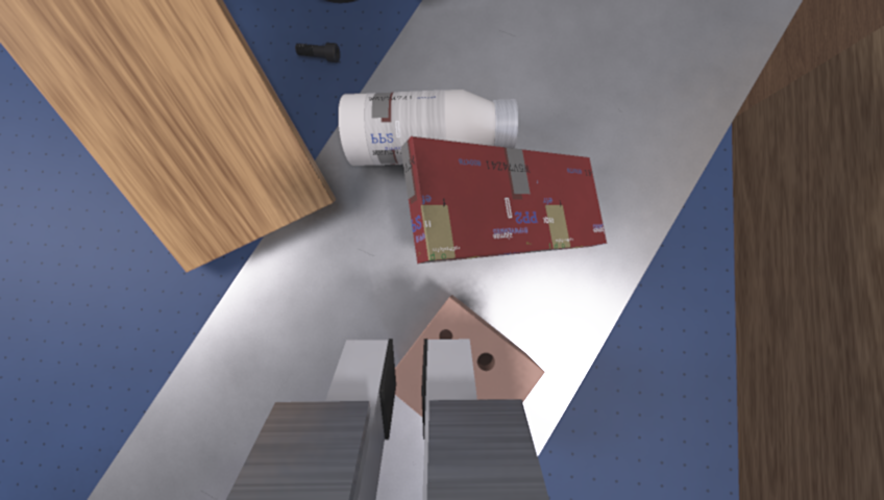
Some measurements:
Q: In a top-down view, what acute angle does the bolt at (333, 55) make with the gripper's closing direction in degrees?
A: 9
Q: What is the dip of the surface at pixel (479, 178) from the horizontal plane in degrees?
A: 33
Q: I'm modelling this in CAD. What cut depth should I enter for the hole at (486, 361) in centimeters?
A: 1.2
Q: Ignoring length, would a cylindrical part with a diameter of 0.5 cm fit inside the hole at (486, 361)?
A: Yes.
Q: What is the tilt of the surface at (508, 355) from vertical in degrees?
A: 90
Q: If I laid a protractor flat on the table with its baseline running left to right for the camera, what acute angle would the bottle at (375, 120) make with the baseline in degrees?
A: 1
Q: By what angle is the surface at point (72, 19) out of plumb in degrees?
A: 63
